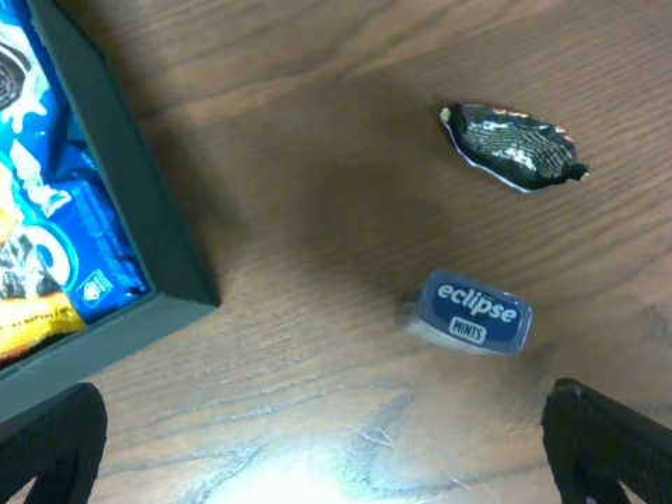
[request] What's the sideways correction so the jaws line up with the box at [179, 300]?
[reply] I'd say 6.1 centimeters left.
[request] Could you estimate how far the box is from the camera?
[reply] About 19.5 centimeters.
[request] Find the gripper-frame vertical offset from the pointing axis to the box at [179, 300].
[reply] Shift 3.0 centimeters down.
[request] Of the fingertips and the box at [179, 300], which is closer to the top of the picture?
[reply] The box at [179, 300] is nearer the top of the picture than the fingertips.
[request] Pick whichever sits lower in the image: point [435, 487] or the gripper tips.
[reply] In the image, point [435, 487] appears lower than the gripper tips.
